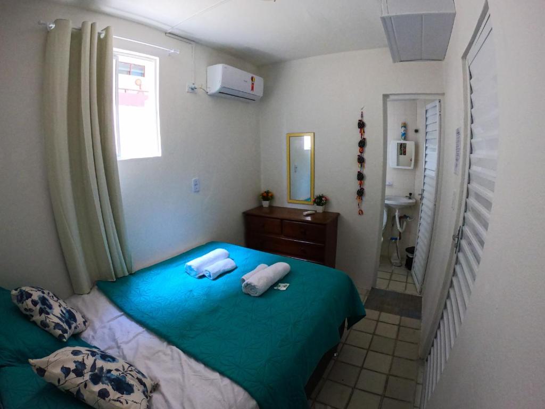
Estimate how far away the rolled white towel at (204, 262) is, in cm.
232.2
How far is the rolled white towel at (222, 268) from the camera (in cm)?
225.8
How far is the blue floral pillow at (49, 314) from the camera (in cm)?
149.2
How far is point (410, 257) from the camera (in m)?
3.764
